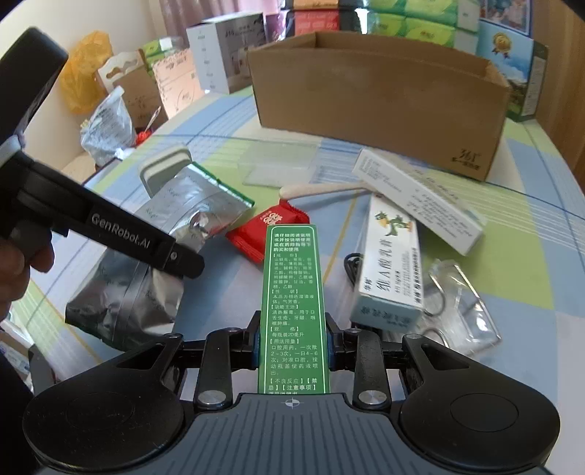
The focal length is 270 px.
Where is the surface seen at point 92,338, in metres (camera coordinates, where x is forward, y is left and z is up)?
(0.188, 0.179, -0.077)

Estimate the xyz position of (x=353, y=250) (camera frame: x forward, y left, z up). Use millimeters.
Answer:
(226, -51, 2)

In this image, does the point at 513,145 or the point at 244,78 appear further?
the point at 244,78

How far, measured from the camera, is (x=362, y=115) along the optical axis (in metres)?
0.29

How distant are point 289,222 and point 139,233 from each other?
0.427ft

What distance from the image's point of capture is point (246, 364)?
94mm

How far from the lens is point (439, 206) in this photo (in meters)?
0.18

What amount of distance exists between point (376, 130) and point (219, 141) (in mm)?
228

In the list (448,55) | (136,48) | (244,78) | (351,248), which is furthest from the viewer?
(136,48)

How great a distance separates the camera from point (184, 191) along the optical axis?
21.1 centimetres

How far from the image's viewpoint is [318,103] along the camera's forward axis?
0.31 m

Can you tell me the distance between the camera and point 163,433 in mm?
42

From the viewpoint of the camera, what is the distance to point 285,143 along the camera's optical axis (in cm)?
35.2

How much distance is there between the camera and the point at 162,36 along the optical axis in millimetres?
1319

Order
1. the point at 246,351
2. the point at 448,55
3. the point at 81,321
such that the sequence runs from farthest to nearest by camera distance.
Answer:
the point at 448,55 → the point at 81,321 → the point at 246,351

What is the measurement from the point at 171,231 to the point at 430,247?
212 millimetres

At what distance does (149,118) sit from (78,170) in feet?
1.60

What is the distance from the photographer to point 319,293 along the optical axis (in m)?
0.12

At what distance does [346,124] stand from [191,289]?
0.879ft

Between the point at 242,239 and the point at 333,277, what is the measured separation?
8.0 cm

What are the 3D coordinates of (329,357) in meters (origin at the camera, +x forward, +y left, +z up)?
(0.097, -0.014, -0.039)

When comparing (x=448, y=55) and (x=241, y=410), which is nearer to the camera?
(x=241, y=410)

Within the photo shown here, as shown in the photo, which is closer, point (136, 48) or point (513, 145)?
point (513, 145)
